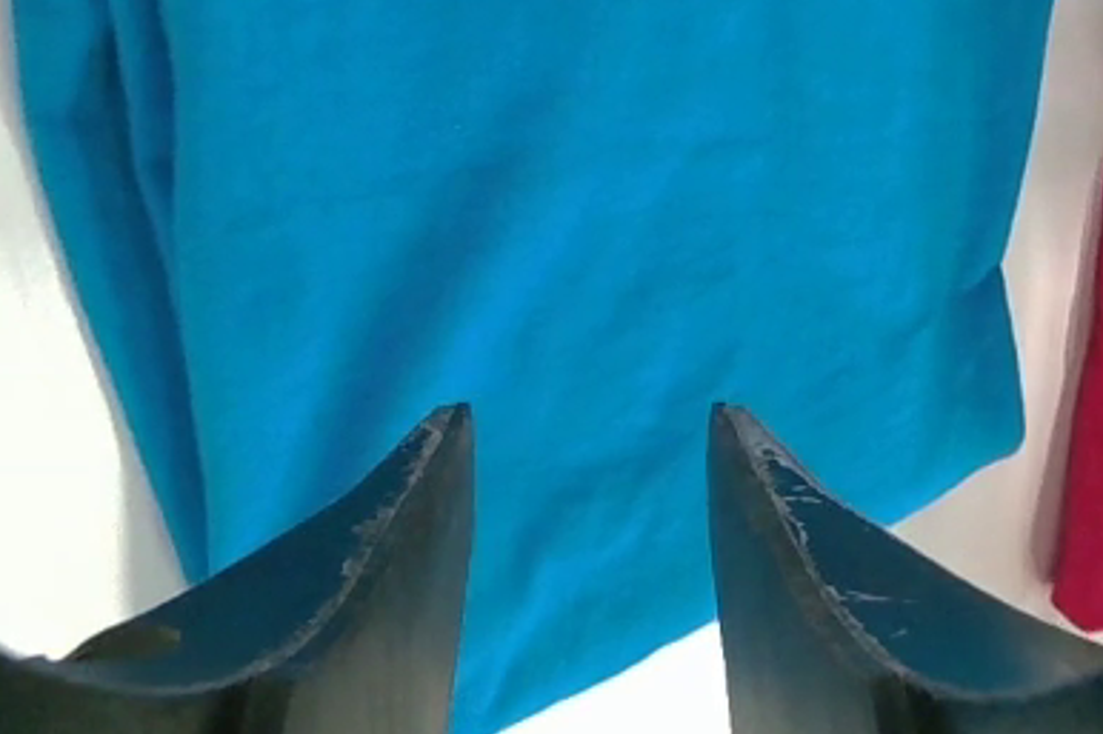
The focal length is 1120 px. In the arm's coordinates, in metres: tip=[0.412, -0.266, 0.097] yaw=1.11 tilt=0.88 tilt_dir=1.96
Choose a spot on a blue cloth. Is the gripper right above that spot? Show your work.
Blue cloth: at (550, 61)
Spot straight below the gripper: (363, 310)
Error right in the picture ≈ 0.040 m
Error up in the picture ≈ 0.041 m
Picture right, in the arm's axes = (cos(yaw), sin(yaw)) = (cos(1.11), sin(1.11)) = (0.445, 0.896)
Picture up, in the arm's axes = (-sin(yaw), cos(yaw)) = (-0.896, 0.445)
Move = error right * picture right + error up * picture up = 0.040 * (0.445, 0.896) + 0.041 * (-0.896, 0.445) = (-0.019, 0.054) m
New position = tip + move = (0.412, -0.266) + (-0.019, 0.054) = (0.393, -0.212) m
Distance to move = sqrt((-0.019)^2 + 0.054^2) = 0.057 m
Lined up (within 0.02 m)? 0.057 >= 0.02, so no
